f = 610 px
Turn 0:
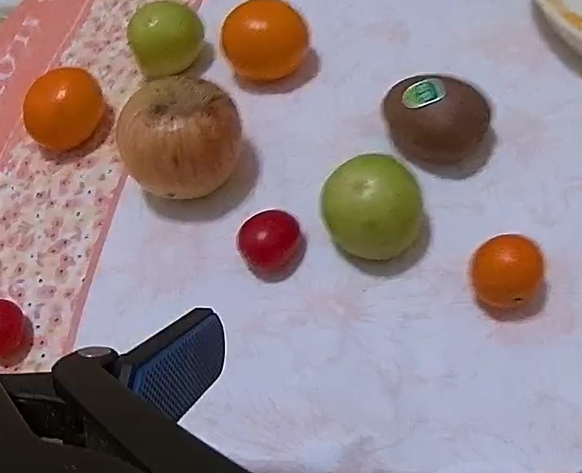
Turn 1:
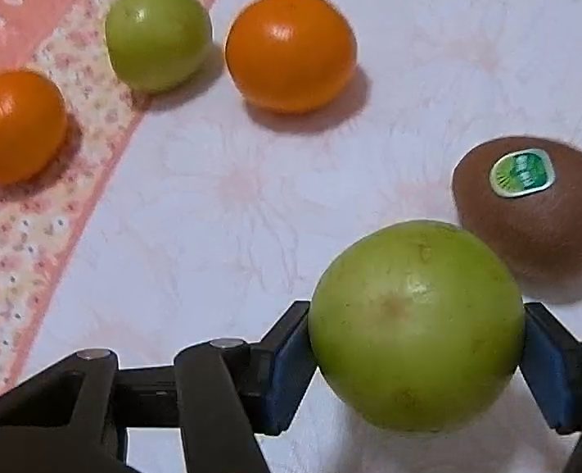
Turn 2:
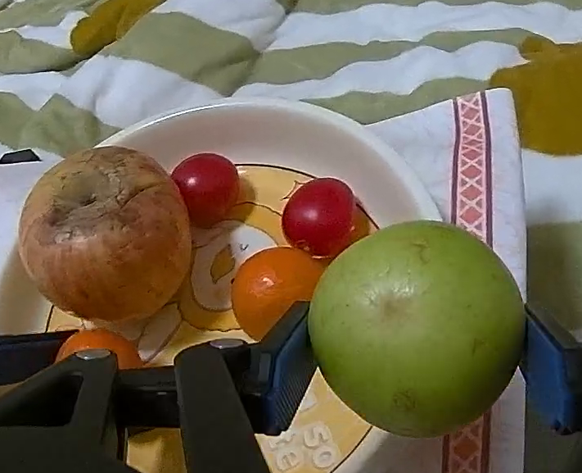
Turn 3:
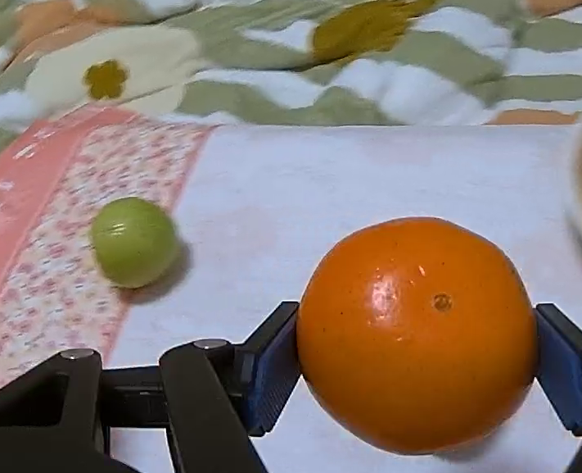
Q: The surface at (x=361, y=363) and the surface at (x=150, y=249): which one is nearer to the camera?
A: The surface at (x=361, y=363)
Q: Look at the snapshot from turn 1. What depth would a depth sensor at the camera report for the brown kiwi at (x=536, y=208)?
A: 18.9 cm
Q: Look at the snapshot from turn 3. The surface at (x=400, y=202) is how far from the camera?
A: 37.8 cm
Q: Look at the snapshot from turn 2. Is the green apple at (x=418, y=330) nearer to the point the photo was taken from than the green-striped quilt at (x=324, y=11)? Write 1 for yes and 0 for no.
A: 1
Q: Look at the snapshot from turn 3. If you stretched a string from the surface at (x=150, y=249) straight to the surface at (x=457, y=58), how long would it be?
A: 49.4 cm
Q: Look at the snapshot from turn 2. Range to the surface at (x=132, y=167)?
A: 23.1 cm
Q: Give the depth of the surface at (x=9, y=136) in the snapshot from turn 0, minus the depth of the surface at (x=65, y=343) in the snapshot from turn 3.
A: 5.9 cm
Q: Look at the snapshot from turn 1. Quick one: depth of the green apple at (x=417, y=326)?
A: 11.4 cm
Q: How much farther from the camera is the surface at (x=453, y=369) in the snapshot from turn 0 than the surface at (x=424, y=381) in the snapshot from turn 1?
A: 16.6 cm
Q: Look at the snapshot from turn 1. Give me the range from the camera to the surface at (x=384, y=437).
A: 19.6 cm
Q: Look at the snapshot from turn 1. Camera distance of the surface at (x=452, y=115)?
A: 26.3 cm
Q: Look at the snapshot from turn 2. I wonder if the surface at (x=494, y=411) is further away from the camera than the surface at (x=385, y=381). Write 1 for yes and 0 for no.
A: 1
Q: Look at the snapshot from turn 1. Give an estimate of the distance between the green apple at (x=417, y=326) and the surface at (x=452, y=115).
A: 17.2 cm
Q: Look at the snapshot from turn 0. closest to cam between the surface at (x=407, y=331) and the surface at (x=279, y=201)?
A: The surface at (x=407, y=331)
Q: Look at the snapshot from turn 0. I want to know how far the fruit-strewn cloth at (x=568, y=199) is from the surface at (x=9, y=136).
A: 38.4 cm
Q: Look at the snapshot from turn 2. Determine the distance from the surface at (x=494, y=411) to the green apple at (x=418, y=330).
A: 10.5 cm
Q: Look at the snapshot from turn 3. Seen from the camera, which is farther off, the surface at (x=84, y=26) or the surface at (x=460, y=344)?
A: The surface at (x=84, y=26)
